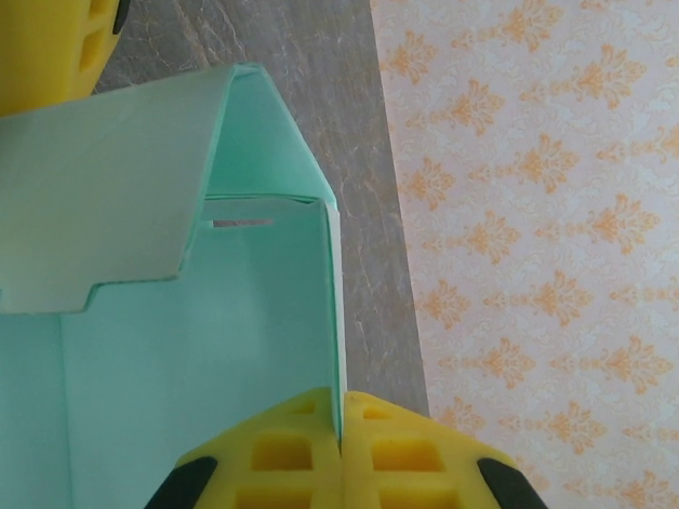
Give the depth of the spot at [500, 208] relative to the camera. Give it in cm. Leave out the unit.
45.6

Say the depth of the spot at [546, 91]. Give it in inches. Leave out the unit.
16.6

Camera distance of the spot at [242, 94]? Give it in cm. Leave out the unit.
7.5

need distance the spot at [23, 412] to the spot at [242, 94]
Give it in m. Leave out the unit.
0.129

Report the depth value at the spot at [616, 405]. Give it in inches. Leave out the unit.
17.0

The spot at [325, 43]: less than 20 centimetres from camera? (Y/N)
N

